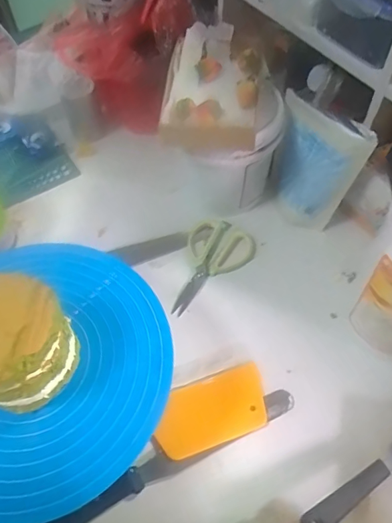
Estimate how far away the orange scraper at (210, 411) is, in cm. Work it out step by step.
Edges: (153, 436), (264, 392)
True size ~ 14.4 cm
Size in pixels = sqrt((264 - 153)**2 + (436 - 392)**2) = 119 px
Focal length ~ 450 px
Distance from the camera = focal length * true size / size in pixels = 450 * 14.4 / 119 = 54.5 cm
